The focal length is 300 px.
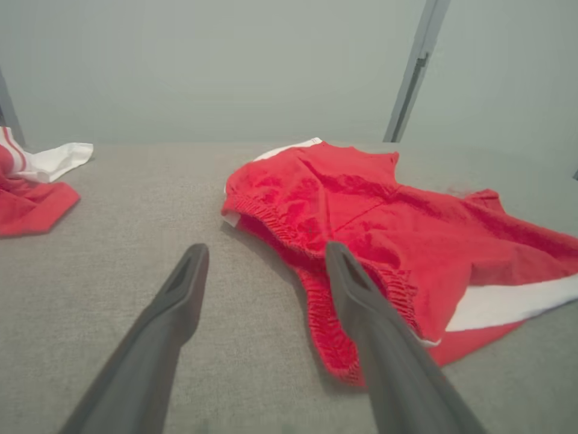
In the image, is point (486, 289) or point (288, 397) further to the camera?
point (486, 289)

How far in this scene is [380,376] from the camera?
0.065m

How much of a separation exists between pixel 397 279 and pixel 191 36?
677mm

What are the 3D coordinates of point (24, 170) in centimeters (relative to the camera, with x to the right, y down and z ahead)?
(-26.1, -4.7, 27.2)

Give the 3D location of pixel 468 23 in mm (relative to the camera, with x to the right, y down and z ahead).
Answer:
(450, -487, 764)

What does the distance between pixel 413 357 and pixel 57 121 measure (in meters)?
0.844

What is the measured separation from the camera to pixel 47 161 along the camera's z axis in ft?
1.021

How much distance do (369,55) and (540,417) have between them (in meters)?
0.780

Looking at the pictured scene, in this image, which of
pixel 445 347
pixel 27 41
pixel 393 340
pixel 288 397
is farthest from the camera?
pixel 27 41

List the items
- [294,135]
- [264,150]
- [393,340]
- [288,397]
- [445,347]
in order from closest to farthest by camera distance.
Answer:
[393,340]
[288,397]
[445,347]
[264,150]
[294,135]

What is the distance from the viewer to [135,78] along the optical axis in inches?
25.21

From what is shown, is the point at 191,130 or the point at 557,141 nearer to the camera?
the point at 191,130

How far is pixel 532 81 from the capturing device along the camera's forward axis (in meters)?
0.897

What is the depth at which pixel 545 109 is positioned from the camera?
3.168ft

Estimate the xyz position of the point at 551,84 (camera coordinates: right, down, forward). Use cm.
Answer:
(79.6, -40.3, 91.6)

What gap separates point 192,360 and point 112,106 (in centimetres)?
69.0

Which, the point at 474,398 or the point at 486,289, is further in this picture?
the point at 486,289

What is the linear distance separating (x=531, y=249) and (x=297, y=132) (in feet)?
2.068

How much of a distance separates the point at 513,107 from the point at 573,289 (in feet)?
2.945

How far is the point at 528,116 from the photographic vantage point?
967 mm

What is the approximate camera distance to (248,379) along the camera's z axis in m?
0.168

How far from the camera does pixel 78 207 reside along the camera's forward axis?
26.6cm

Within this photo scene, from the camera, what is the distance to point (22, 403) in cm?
13.8
